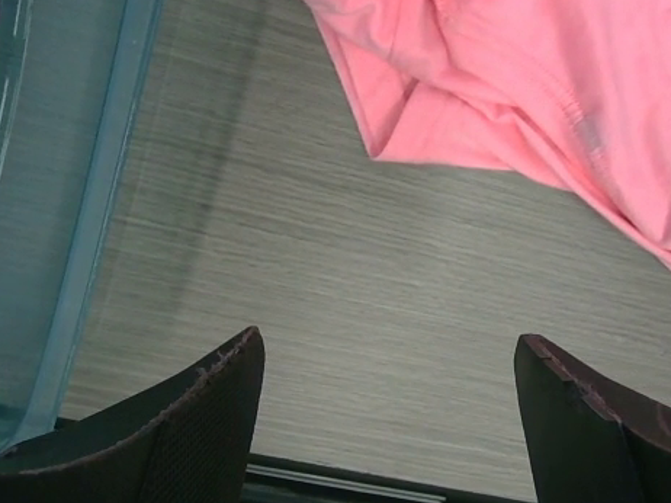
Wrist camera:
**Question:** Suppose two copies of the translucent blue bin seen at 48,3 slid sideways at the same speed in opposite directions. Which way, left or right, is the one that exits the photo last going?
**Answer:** Right

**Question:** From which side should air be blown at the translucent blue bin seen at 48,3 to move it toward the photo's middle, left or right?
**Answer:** Left

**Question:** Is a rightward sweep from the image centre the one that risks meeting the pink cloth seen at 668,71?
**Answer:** Yes

